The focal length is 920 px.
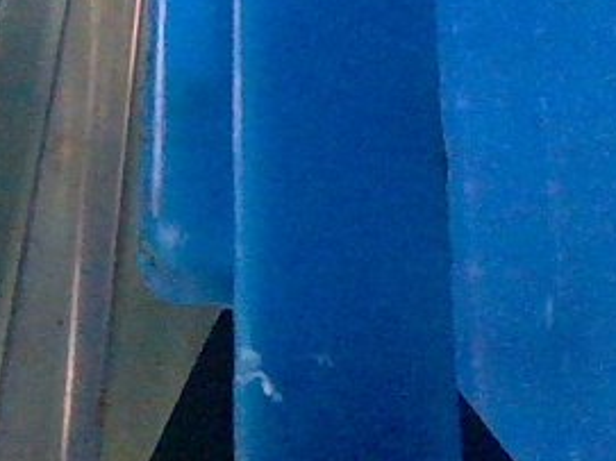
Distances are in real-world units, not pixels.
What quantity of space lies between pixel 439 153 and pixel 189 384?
0.03 m

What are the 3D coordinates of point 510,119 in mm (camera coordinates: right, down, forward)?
(53, -30, 244)

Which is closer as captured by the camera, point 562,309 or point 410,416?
point 410,416

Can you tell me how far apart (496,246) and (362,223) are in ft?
0.56

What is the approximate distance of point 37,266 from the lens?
39.1 centimetres

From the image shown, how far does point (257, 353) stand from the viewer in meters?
0.07

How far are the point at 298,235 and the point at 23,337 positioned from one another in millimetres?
329

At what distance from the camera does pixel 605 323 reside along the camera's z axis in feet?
0.76

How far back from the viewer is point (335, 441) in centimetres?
6.5

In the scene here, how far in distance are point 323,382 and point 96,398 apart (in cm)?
30.6

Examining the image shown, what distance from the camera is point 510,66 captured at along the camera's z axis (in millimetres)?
247

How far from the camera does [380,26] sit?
0.223 feet

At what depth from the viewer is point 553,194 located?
0.24 metres

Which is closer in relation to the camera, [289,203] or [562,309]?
[289,203]

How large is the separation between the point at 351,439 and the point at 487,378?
16.7cm

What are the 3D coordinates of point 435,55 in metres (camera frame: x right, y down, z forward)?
(0.009, -0.013, 0.068)

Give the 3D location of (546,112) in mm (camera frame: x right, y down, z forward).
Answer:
(62, -32, 245)

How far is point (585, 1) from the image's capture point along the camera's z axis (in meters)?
0.25

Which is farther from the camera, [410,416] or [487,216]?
[487,216]

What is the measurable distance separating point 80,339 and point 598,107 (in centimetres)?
22.3

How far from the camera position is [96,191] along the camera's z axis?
1.361 ft
